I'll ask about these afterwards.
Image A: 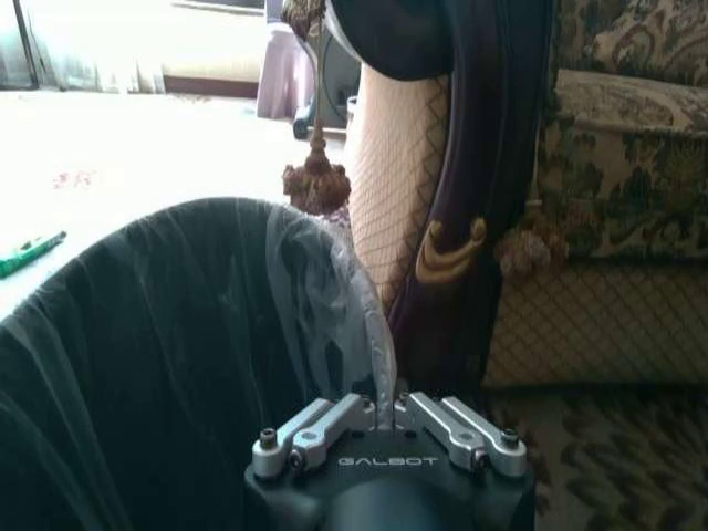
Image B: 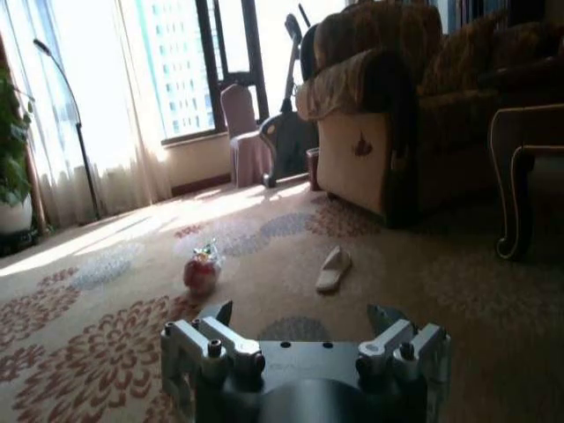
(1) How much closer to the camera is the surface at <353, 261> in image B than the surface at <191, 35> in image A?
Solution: 1.44 metres
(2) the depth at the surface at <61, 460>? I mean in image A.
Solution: about 0.19 metres
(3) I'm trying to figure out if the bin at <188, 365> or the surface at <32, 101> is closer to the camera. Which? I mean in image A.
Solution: the bin at <188, 365>
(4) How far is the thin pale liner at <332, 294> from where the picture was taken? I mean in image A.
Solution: about 0.22 metres
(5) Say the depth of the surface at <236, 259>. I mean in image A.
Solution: about 0.24 metres
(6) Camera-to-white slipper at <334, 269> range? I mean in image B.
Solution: about 1.17 metres
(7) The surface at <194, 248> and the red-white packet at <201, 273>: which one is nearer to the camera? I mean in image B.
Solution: the red-white packet at <201, 273>
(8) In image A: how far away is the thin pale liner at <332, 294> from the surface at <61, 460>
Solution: about 0.16 metres
